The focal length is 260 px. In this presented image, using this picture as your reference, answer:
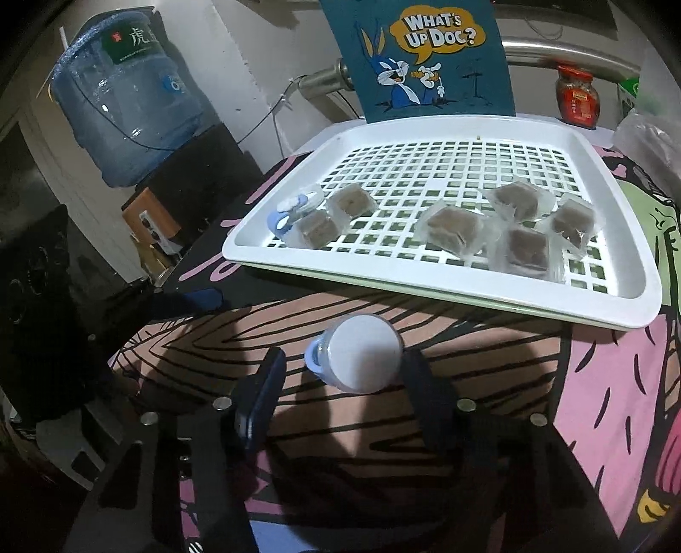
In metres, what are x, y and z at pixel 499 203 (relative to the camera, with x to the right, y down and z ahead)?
(0.097, -0.051, 0.136)

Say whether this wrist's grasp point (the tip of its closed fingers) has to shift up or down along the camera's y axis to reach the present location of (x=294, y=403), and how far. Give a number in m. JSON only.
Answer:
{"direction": "down", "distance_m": 0.030}

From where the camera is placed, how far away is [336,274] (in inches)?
5.40

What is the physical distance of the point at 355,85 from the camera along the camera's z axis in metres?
0.345

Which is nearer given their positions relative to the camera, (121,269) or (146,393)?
(146,393)

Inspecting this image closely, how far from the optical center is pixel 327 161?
0.975ft

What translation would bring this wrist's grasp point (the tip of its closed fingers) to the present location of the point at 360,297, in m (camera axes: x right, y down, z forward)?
(0.010, -0.029, 0.039)

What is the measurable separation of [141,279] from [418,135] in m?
0.327

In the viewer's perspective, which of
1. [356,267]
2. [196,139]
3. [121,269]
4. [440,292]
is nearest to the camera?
[440,292]

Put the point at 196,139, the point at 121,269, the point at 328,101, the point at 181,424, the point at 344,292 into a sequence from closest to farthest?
the point at 181,424 → the point at 344,292 → the point at 196,139 → the point at 328,101 → the point at 121,269

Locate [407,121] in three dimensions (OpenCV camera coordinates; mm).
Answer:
(79, -201, 269)

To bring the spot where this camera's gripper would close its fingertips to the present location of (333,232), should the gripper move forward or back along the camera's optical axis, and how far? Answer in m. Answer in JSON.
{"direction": "forward", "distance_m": 0.065}

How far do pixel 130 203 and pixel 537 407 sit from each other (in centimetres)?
65.0

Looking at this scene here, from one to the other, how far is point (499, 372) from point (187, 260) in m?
0.363

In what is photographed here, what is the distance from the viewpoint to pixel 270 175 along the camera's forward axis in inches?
15.89

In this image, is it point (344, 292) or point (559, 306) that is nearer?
point (559, 306)

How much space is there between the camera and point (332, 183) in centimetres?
26.7

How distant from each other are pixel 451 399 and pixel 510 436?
0.083 ft

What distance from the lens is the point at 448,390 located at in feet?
0.267

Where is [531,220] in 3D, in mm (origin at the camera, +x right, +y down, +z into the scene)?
(111, -38, 121)

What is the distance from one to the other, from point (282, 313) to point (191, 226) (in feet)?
1.135

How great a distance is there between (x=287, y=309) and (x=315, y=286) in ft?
0.084

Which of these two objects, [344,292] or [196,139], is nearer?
[344,292]

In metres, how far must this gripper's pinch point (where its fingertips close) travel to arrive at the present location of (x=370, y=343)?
0.020

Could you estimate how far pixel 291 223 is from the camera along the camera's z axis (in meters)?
0.216

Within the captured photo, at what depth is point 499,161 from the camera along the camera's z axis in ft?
0.639

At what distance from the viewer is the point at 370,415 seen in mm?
117
